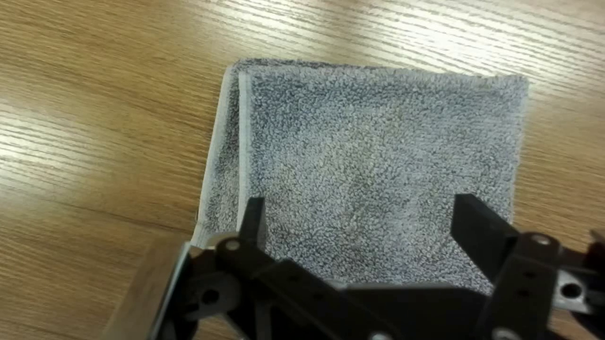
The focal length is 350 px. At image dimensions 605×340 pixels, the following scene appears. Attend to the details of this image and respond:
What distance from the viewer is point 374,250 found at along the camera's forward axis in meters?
0.231

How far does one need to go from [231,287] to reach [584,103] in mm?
243

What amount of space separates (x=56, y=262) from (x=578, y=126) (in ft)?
1.207

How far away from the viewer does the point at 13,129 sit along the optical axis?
244mm

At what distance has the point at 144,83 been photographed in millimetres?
235

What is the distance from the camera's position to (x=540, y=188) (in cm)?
22.7

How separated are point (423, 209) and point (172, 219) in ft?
0.563

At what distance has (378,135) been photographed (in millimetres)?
224

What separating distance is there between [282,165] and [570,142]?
185 mm

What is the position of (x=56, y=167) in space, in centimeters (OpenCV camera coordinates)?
(-17.3, -0.2, 24.4)

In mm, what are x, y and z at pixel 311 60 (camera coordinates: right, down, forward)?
(5, -72, 226)

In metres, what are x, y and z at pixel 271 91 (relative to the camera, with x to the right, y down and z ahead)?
(-0.020, -0.050, 0.220)

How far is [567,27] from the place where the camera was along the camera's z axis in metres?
0.215

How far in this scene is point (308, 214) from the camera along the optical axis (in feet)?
0.755

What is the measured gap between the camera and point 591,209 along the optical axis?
226 mm

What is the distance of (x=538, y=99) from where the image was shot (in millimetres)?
220

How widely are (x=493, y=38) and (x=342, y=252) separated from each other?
168mm

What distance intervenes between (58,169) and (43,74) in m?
0.066
